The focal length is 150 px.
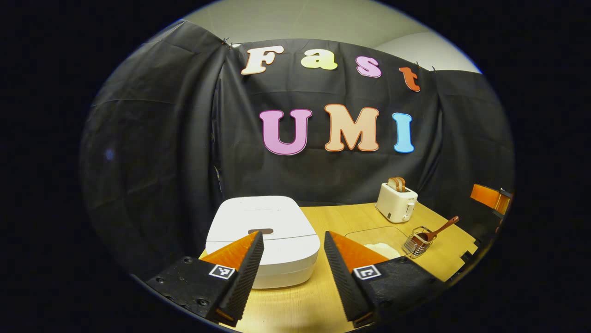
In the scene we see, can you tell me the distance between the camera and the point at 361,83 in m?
0.672

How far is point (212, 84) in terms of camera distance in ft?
2.042

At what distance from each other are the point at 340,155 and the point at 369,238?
0.509m

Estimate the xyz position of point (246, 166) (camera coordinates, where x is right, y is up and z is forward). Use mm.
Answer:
(-279, 19, 797)

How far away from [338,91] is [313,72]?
200mm

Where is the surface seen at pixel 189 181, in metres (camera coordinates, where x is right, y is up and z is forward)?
(-0.547, -0.071, 0.615)

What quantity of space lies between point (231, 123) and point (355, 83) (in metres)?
0.762

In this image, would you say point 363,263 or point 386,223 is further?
point 386,223

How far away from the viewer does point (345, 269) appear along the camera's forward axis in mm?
69

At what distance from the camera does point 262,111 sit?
761mm

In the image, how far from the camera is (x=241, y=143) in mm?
761

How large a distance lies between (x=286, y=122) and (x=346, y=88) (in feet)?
1.393

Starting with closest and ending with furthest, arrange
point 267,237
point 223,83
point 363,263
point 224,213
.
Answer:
1. point 363,263
2. point 267,237
3. point 224,213
4. point 223,83

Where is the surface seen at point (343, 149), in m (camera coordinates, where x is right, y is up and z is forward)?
(0.260, 0.125, 0.772)

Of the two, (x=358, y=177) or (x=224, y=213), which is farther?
(x=358, y=177)

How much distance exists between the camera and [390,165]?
74.9 centimetres

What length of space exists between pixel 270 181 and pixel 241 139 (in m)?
0.315

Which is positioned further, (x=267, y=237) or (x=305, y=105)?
(x=305, y=105)

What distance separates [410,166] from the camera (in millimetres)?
703

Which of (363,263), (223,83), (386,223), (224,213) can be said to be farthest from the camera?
(223,83)

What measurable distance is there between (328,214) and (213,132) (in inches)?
31.23

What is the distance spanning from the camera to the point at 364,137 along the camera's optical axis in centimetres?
73.7

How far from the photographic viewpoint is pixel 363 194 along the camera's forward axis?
0.817m
